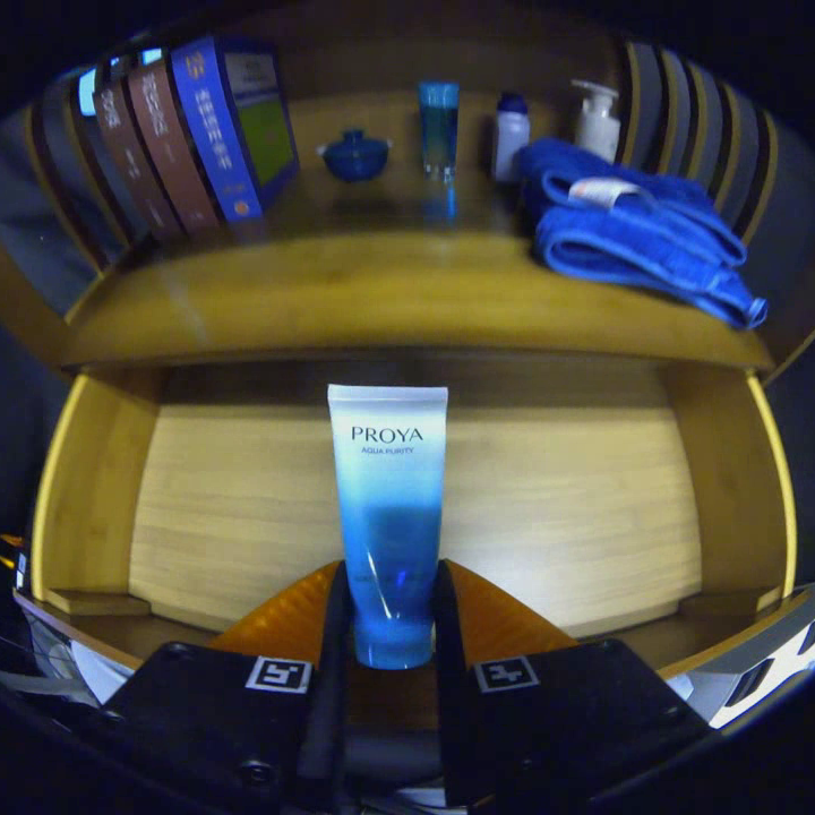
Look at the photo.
Who's closer to the camera, the folded blue towel or the pulled-out wooden drawer?
Answer: the folded blue towel
Need depth of the blue lidded bowl from the camera. Roughly is fine.
Answer: approx. 10 in
Is the white-to-blue cosmetic tube's width under 0.7 in?
Answer: no
What is the Euclidean distance between the pulled-out wooden drawer at [229, 509] and the folded blue towel at [636, 232]? Roughly is fine.
Answer: approx. 15 in
